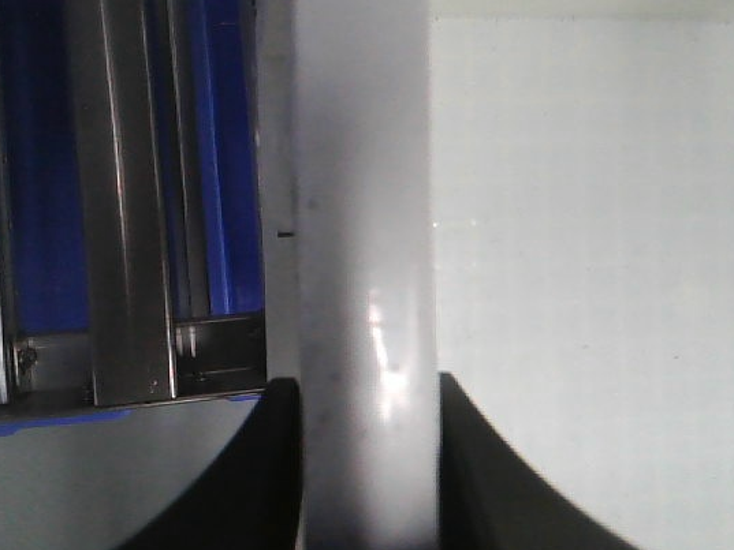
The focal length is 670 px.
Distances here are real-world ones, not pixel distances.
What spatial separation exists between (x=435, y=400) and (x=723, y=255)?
0.921 ft

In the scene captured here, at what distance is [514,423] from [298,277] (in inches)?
9.66

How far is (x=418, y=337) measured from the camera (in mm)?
82

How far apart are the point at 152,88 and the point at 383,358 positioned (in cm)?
28.7

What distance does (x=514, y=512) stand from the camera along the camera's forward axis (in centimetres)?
7.8

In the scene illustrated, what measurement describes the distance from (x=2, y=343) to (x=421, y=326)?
313 mm

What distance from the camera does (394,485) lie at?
84 mm

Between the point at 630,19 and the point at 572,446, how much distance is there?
0.642 ft

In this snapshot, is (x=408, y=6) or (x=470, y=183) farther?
(x=470, y=183)

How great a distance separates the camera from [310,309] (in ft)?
0.26

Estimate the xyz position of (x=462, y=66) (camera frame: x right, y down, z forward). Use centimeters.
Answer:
(4.2, -9.2, 29.5)

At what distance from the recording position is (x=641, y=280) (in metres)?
0.31

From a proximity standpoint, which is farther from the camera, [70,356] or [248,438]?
[70,356]

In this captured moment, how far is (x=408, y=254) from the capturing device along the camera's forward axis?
8.0 cm

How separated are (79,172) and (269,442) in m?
0.27

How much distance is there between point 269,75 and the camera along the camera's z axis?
0.30 meters

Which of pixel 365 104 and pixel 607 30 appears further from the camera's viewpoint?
pixel 607 30

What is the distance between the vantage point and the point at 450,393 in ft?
0.36

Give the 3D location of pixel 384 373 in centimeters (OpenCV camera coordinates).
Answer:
(0.2, 1.2, 8.3)

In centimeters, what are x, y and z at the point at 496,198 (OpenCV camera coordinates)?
(5.7, -3.4, 29.8)

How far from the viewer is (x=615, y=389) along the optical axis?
31.3 centimetres
